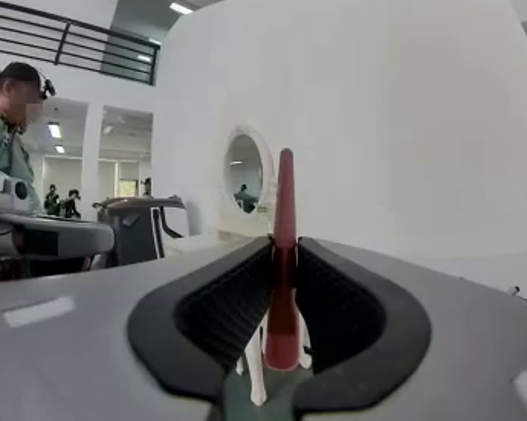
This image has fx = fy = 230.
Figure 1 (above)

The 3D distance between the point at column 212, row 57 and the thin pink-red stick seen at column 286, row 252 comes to 235 cm.
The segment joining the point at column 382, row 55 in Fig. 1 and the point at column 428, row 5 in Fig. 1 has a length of 34 cm.
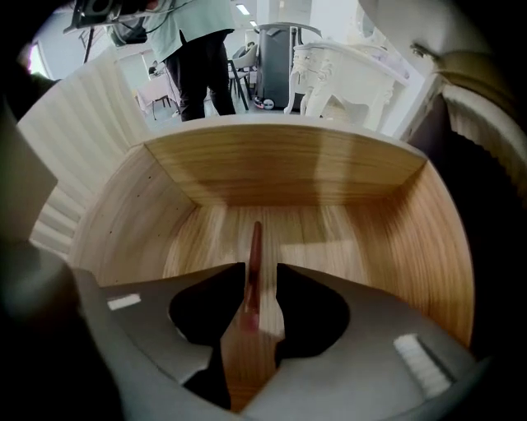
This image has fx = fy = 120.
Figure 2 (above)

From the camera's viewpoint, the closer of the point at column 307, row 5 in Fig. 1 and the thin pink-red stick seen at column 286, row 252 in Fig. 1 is the thin pink-red stick seen at column 286, row 252 in Fig. 1.
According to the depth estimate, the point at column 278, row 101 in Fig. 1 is 133 cm from the camera.
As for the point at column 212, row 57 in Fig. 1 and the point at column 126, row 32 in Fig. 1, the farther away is the point at column 126, row 32 in Fig. 1.
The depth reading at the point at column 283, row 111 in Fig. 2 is 133 cm.
